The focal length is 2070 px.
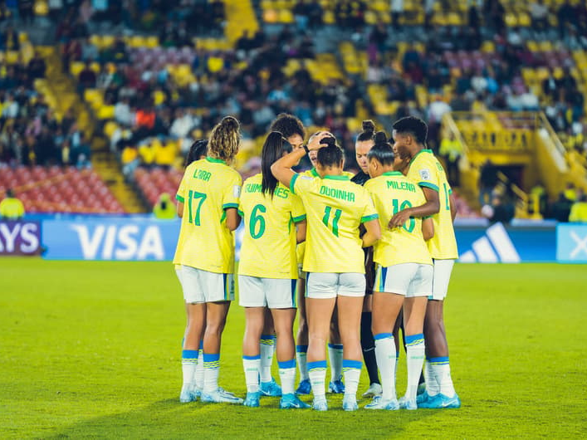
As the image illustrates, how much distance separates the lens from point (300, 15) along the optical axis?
7212 centimetres

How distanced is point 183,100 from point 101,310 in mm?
34486

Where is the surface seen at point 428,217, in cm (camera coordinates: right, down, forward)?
(94, -1, 1443)

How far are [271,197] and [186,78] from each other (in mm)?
50737

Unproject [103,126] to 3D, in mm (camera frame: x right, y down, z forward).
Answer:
(-5564, -2734, 60518)

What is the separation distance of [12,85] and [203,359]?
45862 mm

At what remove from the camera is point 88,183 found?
181 ft

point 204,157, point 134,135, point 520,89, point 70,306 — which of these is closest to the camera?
point 204,157

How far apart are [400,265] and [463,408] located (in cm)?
128

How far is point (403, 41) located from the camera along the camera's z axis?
72925 mm

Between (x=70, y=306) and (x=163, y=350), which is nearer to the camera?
(x=163, y=350)

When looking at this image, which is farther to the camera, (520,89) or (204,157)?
(520,89)

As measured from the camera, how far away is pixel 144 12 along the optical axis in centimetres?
6977

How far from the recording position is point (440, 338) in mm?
14661

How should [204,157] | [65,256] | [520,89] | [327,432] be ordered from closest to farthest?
1. [327,432]
2. [204,157]
3. [65,256]
4. [520,89]

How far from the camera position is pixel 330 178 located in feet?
45.6

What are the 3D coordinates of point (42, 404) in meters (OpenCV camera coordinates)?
(-1.78, 1.31, 14.65)

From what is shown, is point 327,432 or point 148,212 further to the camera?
point 148,212

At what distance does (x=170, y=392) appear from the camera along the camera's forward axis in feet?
52.1

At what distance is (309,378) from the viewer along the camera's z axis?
15.8 meters

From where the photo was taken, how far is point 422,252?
562 inches

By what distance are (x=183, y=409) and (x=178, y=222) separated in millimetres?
33014

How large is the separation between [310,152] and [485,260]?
3384 centimetres
